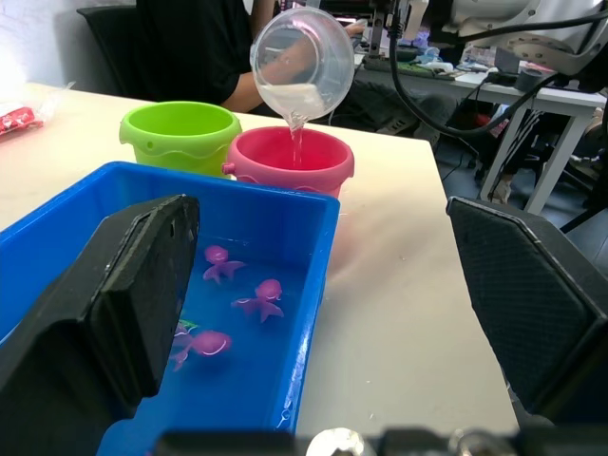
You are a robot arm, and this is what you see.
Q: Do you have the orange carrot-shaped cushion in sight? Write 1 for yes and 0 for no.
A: 0
